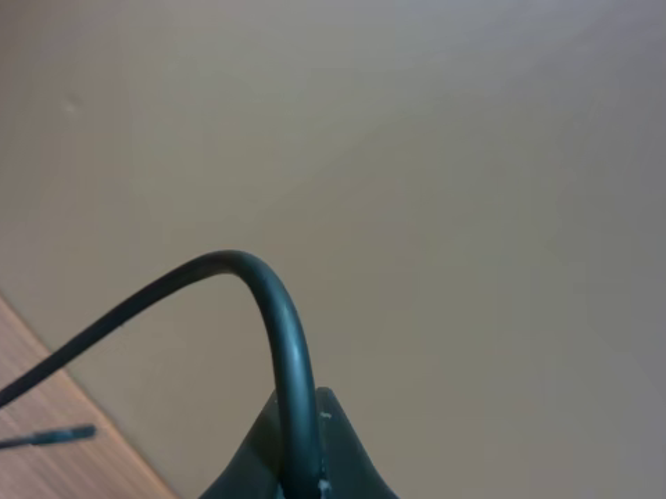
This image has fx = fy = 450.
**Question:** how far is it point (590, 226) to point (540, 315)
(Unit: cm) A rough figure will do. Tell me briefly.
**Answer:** Straight-line distance, point (590, 226) to point (540, 315): 9 centimeters.

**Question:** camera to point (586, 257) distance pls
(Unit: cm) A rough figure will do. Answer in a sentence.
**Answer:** By my estimate, point (586, 257) is 43 centimeters from the camera.

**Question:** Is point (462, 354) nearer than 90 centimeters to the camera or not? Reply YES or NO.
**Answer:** YES.

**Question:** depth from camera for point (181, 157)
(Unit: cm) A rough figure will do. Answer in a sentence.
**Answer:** Point (181, 157) appears at a camera distance of 47 centimeters.

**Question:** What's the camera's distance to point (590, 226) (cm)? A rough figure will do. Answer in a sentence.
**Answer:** By my estimate, point (590, 226) is 42 centimeters from the camera.

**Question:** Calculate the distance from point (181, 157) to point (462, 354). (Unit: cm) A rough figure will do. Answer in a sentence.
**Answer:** The actual distance between point (181, 157) and point (462, 354) is close to 35 centimeters.

